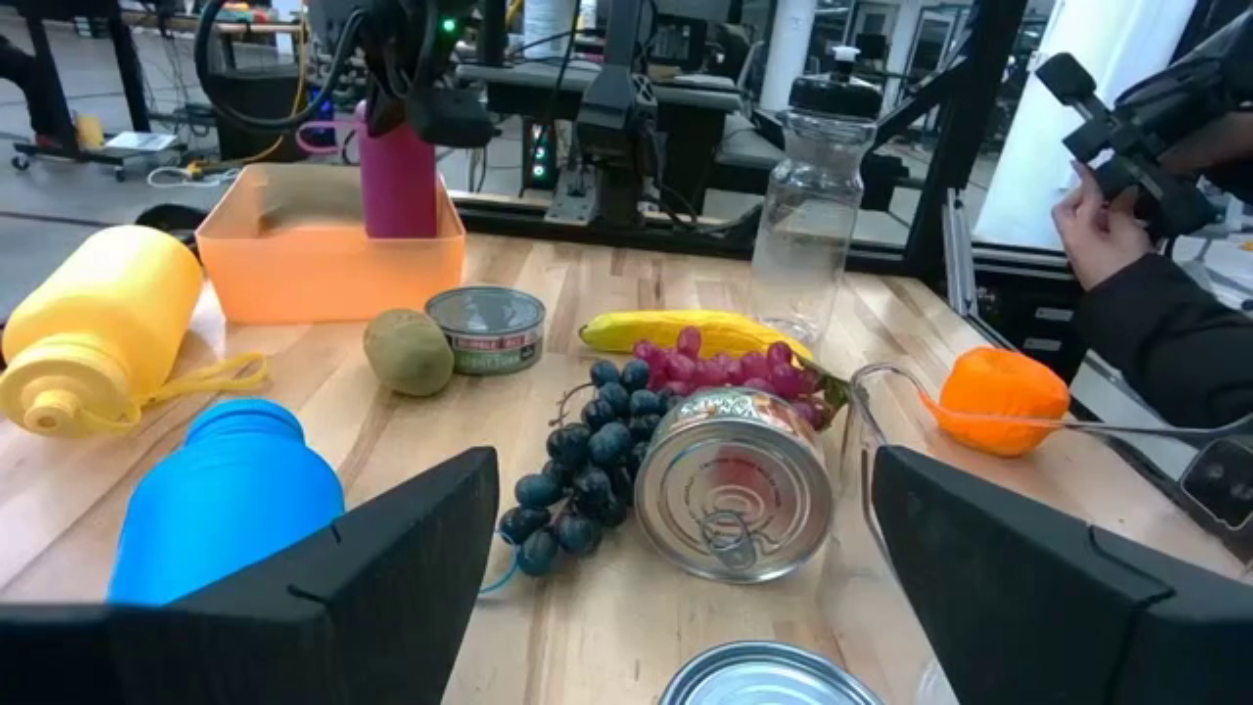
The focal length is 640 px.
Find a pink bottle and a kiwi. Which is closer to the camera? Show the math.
Pink bottle: pixel (398, 157), depth ≈ 48.5 cm
Kiwi: pixel (406, 345), depth ≈ 39.0 cm
Depths: 39.0 < 48.5
Answer: kiwi
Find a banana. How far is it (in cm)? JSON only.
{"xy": [733, 333], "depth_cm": 46.6}
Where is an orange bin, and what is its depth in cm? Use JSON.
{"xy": [298, 267], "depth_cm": 45.9}
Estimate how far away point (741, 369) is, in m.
0.389
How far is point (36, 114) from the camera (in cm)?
349.8
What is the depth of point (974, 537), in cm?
8.1
